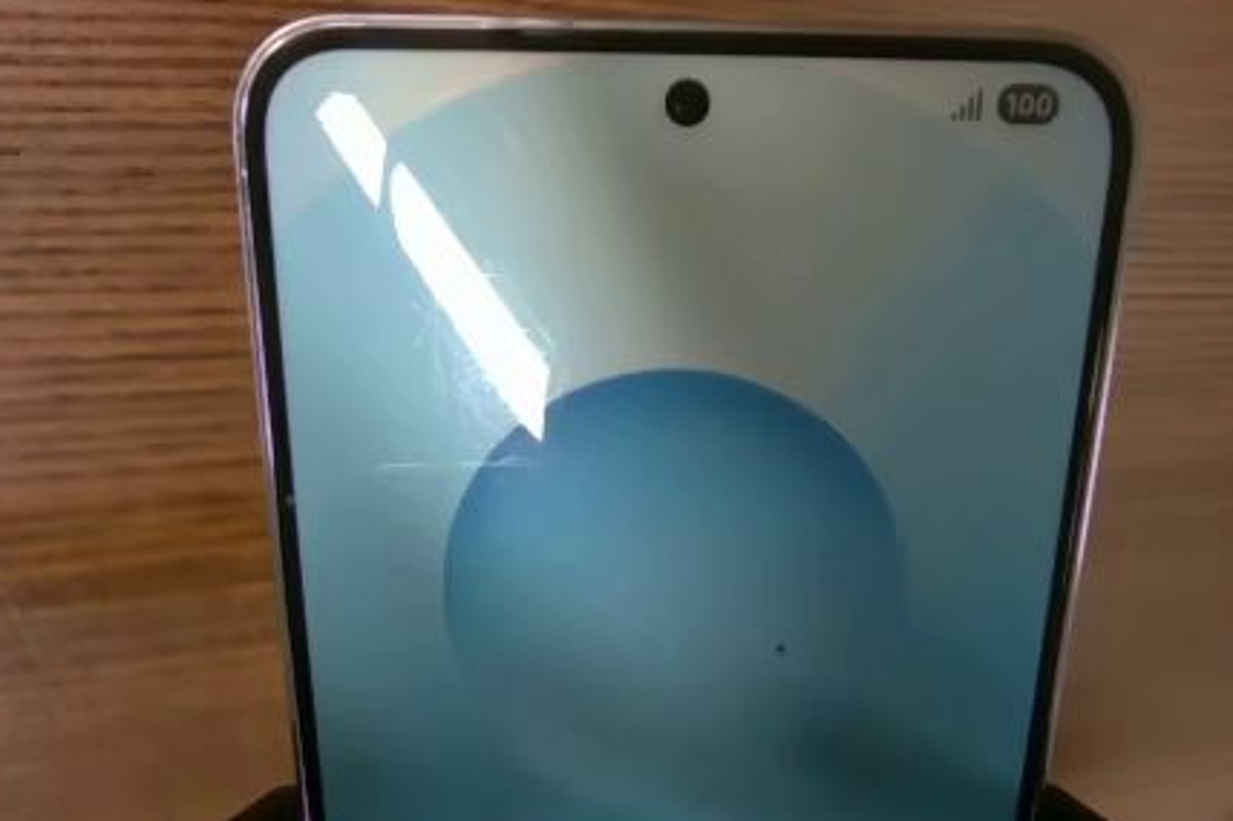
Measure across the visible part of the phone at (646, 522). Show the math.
True size ≈ 7.0 cm
Edges: (275, 515), (1081, 532)
Apparent size = √((1081 - 275)² + (532 - 515)²) = 806 px
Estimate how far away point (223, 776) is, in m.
0.154
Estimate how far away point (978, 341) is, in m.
0.075
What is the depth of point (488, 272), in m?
0.074
